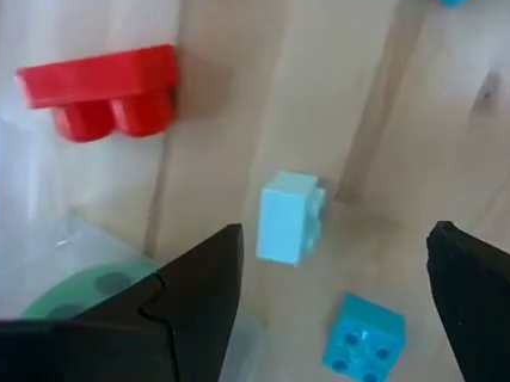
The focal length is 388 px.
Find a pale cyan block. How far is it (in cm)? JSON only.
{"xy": [291, 218], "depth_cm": 16.2}
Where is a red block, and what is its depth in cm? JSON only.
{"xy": [102, 89], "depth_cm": 16.6}
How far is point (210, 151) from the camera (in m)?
0.197
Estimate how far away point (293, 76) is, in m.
0.179
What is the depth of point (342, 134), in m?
0.180
